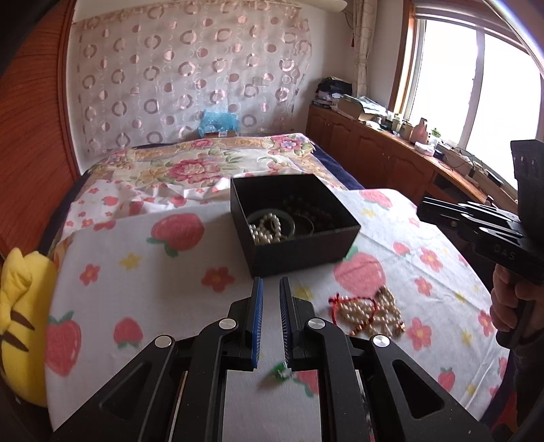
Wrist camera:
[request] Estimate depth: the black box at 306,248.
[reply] About 21.3cm.
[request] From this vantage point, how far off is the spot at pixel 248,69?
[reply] About 150.4cm.
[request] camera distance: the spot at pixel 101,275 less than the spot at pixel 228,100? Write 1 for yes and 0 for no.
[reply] 1
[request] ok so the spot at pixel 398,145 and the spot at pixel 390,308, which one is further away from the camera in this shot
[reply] The spot at pixel 398,145.
